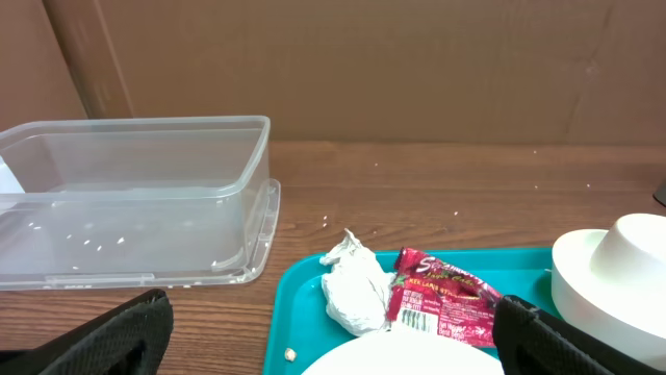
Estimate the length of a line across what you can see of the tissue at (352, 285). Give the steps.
Real size ~ 7.4 cm
Endpoints: (322, 257), (385, 316)
Apparent size = sqrt((385 - 322)**2 + (316 - 257)**2) = 86 px
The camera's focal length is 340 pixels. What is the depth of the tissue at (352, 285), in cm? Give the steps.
Distance = focal length * real size / apparent size = 340 * 7.4 / 86 = 29.3 cm
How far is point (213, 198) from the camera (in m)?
0.27
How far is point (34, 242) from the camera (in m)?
0.30
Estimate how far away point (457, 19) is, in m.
0.50
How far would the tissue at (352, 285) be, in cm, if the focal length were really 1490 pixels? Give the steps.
Distance = focal length * real size / apparent size = 1490 * 7.4 / 86 = 128.2 cm
